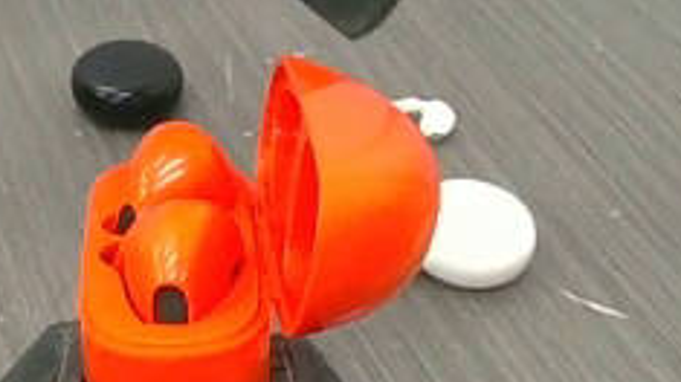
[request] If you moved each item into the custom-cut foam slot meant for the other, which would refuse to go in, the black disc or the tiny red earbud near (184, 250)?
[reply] the black disc
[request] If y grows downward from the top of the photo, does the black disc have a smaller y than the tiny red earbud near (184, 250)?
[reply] yes
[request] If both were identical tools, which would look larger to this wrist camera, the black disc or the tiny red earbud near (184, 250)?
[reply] the tiny red earbud
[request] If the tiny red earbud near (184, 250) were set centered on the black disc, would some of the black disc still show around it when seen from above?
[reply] yes
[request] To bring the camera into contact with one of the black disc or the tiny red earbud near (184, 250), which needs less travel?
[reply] the tiny red earbud
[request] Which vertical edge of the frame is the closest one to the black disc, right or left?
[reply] left
